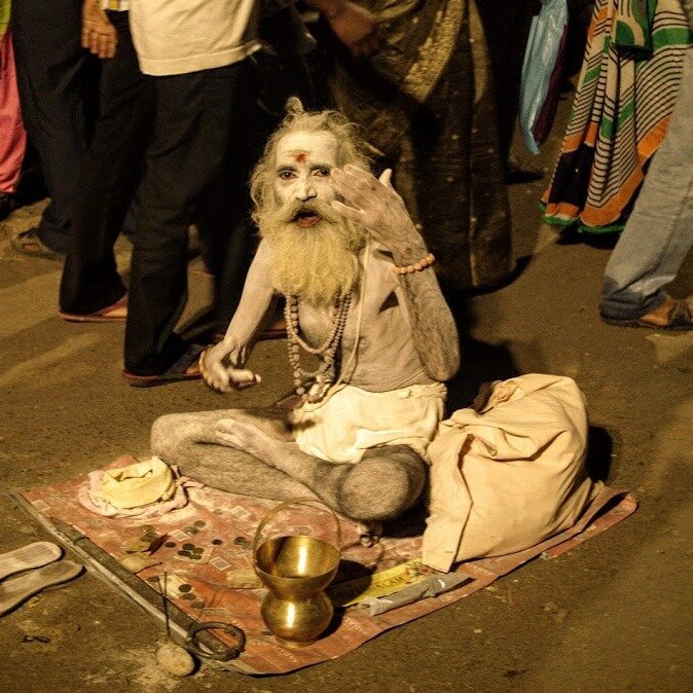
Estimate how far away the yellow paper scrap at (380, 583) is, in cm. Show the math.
Endpoints: (331, 599), (427, 569)
Physical size ≈ 31.5 cm
Size in pixels = √((427 - 331)² + (599 - 569)²) = 101 px
Focal length ≈ 1170 px
Distance from the camera = focal length · physical size / size in pixels = 1170 · 31.5 / 101 = 364.9 cm
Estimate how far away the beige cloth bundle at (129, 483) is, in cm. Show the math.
Endpoints: (92, 496), (174, 472)
Physical size ≈ 29.7 cm
Size in pixels = √((174 - 92)² + (496 - 472)²) = 85 px
Distance from the camera = focal length · physical size / size in pixels = 1170 · 29.7 / 85 = 408.8 cm
